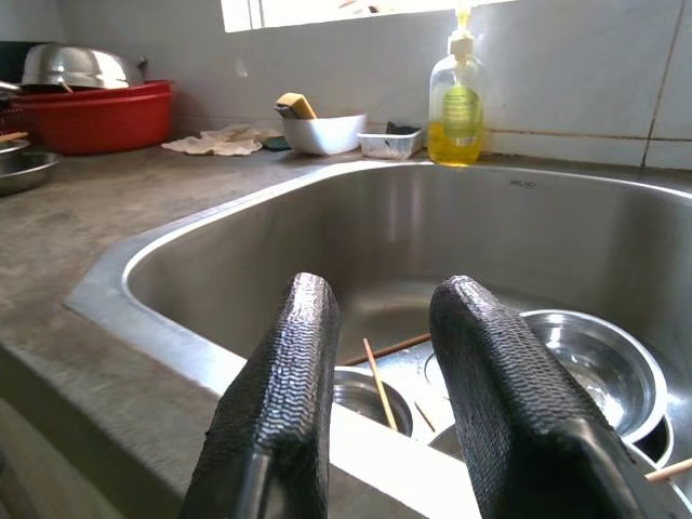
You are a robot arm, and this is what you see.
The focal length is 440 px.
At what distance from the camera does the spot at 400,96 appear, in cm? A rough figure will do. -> Roughly 65 centimeters from the viewpoint.
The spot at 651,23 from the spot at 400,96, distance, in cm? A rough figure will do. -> Straight line: 31 centimeters.
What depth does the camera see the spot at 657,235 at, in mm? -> 437 millimeters.
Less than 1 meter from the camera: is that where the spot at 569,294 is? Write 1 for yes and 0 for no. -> 1
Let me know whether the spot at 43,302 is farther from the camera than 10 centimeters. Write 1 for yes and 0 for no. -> 1
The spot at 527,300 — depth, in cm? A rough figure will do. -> Approximately 57 centimeters.
